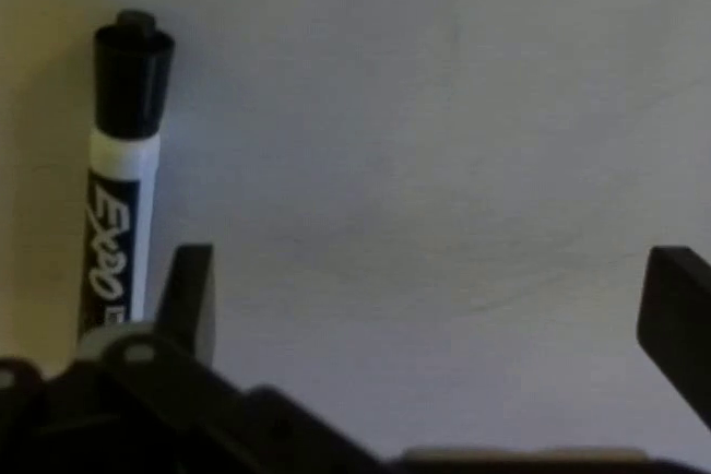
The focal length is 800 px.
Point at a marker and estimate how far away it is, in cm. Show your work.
Pixel: (132, 48)
Endpoints: (89, 172), (155, 175)
Apparent span = √((155 − 89)² + (175 − 172)²) = 66 px
Actual span ≈ 1.6 cm
Distance from the camera = focal length × actual span / apparent span = 800 × 1.6 / 66 = 19.4 cm
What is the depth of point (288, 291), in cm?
24.2
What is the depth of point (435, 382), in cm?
26.8
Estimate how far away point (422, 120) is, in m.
0.21
